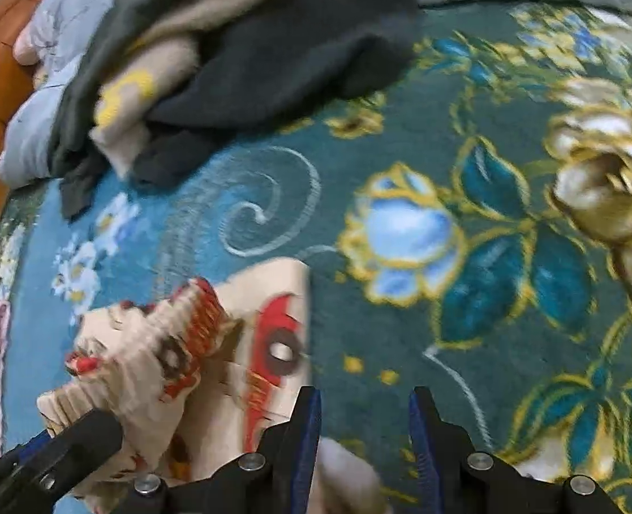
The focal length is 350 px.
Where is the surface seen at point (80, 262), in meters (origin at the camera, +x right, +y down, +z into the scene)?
(-0.293, -0.005, 0.360)

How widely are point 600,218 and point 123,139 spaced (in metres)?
0.38

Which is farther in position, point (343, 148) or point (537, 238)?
point (343, 148)

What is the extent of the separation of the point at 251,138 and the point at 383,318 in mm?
191

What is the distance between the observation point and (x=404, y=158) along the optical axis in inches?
8.14

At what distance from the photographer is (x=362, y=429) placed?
15.6 cm

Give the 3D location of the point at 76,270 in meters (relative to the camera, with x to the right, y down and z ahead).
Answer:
(-0.300, 0.005, 0.359)

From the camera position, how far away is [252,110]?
252mm

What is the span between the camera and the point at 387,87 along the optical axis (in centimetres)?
23.6

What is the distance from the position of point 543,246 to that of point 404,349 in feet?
0.30

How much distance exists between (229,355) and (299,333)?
1.68 inches

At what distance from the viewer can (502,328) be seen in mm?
145

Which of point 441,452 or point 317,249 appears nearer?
point 441,452

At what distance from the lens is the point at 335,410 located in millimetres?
166

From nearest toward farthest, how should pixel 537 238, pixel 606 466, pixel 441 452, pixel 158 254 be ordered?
pixel 441 452, pixel 606 466, pixel 537 238, pixel 158 254

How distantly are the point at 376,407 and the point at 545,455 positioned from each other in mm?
88

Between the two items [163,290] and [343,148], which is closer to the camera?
[343,148]

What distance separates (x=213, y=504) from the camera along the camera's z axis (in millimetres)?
58

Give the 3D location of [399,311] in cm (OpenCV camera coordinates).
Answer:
(4.2, 2.7, 17.1)

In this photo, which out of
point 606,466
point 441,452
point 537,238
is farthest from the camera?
point 537,238

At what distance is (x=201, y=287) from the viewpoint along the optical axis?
0.17 m

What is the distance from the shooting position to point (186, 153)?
0.918 ft

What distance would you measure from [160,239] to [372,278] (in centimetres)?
19.5
